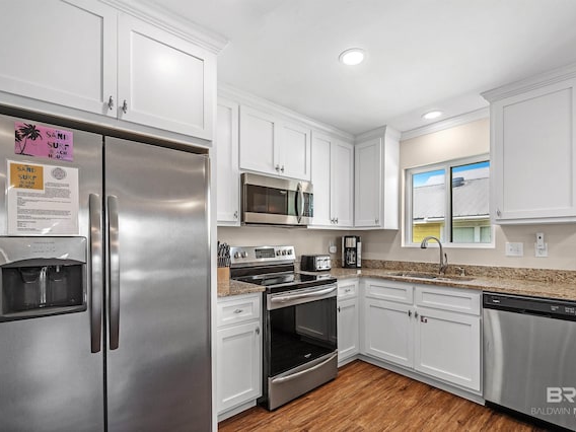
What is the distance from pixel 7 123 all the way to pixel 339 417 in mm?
2475

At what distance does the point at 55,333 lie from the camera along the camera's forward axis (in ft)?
4.15

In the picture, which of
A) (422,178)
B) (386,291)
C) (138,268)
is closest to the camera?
(138,268)

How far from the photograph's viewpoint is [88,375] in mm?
1338

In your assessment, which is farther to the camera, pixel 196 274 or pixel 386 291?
pixel 386 291

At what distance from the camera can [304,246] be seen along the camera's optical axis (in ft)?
11.5

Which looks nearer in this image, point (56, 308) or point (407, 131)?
point (56, 308)

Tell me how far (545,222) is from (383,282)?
4.32 feet

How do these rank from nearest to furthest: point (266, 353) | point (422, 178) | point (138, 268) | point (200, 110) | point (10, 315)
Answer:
point (10, 315), point (138, 268), point (200, 110), point (266, 353), point (422, 178)

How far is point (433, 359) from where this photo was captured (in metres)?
2.61

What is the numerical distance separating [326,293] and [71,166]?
205 centimetres

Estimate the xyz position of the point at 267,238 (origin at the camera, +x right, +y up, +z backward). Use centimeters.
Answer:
(-20, -23, -316)

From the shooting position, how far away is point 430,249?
3310 millimetres

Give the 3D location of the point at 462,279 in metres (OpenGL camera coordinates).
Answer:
(1.51, -0.55, -2.74)

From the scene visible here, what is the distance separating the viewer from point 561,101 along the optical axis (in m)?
2.25

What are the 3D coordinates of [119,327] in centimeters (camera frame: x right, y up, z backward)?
(-74, -49, -141)

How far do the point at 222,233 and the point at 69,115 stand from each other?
5.26ft

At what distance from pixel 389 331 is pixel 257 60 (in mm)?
2528

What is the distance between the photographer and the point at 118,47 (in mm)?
1520

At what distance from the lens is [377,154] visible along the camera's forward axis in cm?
349

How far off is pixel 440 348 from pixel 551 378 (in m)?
0.71

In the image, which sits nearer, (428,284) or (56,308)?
(56,308)

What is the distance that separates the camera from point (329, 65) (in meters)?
2.21
